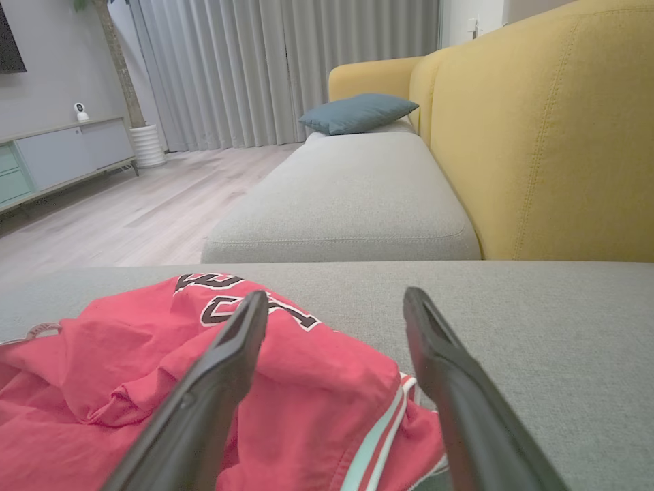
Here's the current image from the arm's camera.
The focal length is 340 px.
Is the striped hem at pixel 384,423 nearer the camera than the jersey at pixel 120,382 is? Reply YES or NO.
YES
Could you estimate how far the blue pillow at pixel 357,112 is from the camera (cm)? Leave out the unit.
165.8
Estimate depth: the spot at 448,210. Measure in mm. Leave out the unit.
680
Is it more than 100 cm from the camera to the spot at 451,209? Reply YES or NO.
NO
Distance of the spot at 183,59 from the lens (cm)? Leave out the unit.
364.3
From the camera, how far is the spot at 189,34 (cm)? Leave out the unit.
353.0
